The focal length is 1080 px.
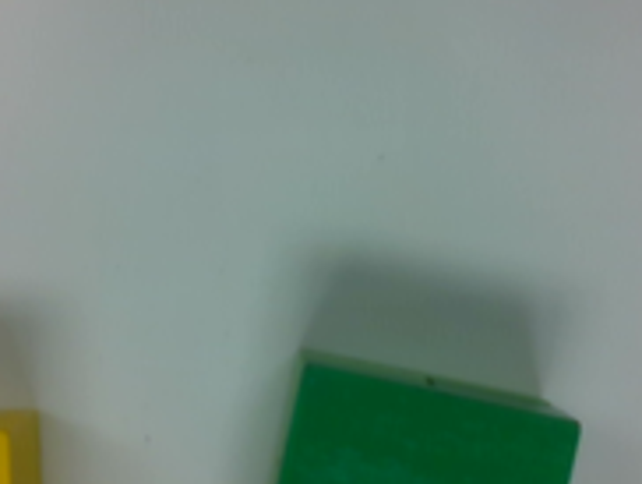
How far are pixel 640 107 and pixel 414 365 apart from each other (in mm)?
81

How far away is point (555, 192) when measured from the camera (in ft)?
0.842

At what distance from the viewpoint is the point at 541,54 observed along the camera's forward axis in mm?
255

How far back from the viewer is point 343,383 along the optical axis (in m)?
0.227

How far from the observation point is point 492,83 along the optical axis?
255mm

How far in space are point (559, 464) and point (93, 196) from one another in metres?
0.120

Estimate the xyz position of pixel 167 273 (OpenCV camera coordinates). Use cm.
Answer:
(-3.6, 0.7, 25.2)

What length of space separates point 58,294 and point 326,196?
0.066m

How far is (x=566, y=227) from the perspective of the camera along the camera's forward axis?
0.257m

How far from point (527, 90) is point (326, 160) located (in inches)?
1.97

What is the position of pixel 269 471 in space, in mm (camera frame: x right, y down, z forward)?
(-12, 54, 255)

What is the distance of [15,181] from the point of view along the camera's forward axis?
9.79 inches

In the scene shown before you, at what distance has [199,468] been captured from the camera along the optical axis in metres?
0.255

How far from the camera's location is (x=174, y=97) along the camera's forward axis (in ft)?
0.821

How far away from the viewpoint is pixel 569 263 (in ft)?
0.845

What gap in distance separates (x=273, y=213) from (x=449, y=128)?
0.046m

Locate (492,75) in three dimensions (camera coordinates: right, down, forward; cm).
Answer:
(4.0, -3.9, 25.5)

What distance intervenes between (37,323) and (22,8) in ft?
0.237
